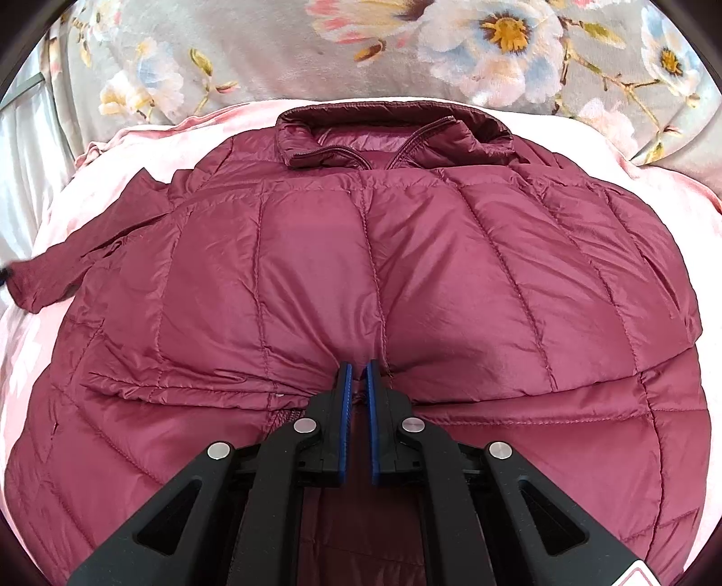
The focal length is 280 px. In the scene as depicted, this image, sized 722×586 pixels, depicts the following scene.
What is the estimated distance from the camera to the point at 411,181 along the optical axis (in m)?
0.17

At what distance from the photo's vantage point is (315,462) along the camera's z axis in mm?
65

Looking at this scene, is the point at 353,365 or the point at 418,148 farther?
the point at 418,148

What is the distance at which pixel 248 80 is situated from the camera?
32.8cm

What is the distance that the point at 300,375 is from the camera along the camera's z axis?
0.391 feet

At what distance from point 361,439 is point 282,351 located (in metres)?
0.05

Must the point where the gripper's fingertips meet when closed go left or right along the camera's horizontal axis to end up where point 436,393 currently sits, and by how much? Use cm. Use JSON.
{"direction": "right", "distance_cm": 2.8}

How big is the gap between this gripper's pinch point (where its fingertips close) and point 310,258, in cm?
6.5

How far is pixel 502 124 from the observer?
20.0 cm

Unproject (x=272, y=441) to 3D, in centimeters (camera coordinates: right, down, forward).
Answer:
(-2.5, 3.8, 6.7)

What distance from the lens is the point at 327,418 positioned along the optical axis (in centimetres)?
8.3

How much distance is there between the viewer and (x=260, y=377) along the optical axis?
0.387ft

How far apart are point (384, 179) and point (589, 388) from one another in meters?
0.17

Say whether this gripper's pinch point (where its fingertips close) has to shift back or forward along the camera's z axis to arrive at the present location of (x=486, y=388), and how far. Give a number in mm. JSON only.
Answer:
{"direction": "back", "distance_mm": 28}

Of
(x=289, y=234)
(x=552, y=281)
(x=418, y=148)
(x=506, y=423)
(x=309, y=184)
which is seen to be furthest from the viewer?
(x=418, y=148)

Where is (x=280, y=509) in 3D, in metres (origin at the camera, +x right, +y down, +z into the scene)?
(-0.018, 0.044, 0.046)

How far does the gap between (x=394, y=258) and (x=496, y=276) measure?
0.05m

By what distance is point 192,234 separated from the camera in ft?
0.50

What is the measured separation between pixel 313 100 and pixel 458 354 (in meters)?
0.45

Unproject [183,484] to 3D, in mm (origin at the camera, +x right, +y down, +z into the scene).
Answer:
(-45, 45, 48)

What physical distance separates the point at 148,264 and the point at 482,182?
0.768 feet

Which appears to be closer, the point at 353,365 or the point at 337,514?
the point at 337,514

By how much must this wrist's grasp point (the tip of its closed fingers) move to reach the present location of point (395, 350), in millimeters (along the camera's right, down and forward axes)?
(13, -16, -12)

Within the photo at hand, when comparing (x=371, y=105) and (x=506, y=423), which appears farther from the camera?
(x=371, y=105)

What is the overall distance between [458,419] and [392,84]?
42.9 cm

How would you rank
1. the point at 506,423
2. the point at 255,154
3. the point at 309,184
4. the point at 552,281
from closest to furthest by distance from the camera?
the point at 506,423
the point at 552,281
the point at 309,184
the point at 255,154

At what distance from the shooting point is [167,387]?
117mm
